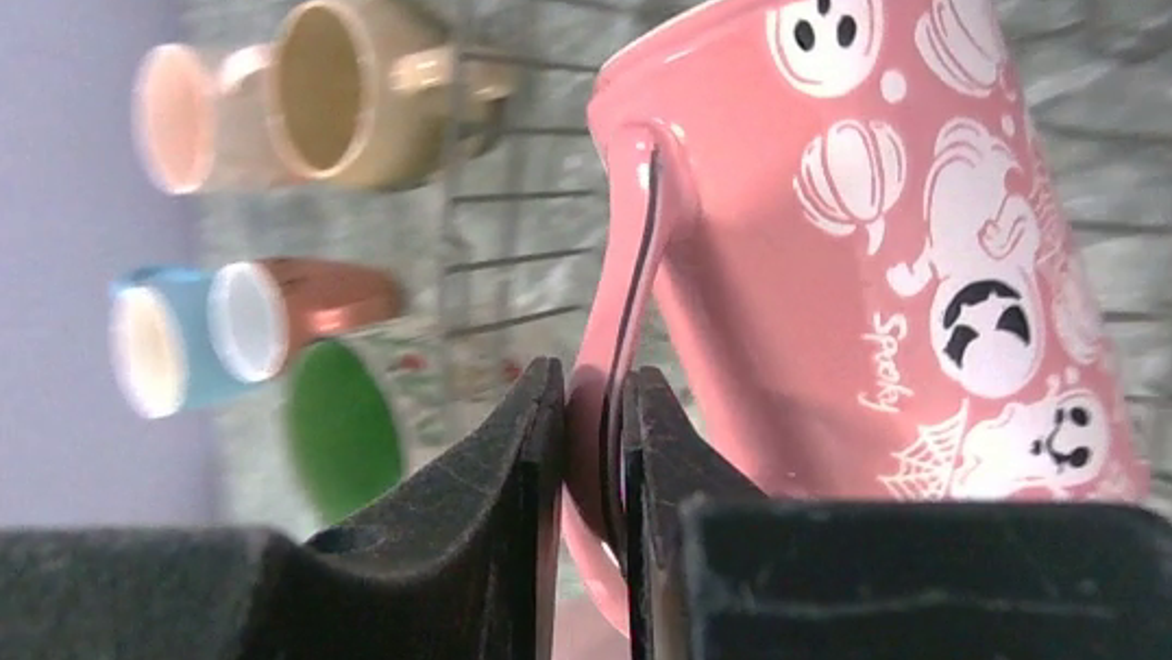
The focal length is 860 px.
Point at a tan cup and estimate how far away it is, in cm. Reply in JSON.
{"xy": [388, 35], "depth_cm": 39.3}
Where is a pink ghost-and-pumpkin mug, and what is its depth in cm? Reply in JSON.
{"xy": [839, 221], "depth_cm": 13.8}
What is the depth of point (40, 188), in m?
0.629
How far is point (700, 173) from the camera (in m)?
0.140
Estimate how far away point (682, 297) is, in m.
0.152
